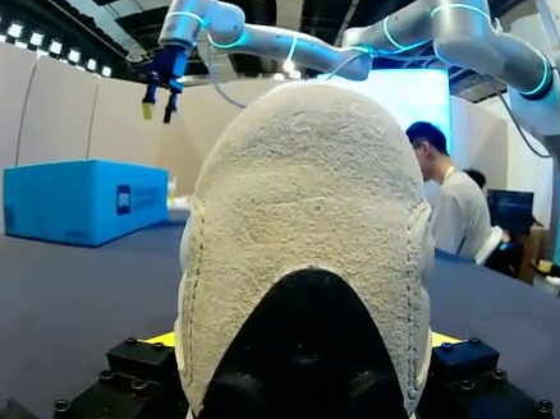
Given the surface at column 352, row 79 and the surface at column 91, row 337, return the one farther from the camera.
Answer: The surface at column 352, row 79.
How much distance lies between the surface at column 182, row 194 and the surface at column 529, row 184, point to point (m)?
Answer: 3.619m.
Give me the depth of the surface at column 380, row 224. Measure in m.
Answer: 0.058m.
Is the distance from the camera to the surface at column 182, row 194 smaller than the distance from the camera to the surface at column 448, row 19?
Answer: No.
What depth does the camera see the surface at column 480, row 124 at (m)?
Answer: 2.060m.
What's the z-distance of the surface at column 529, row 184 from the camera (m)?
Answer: 1.949m.
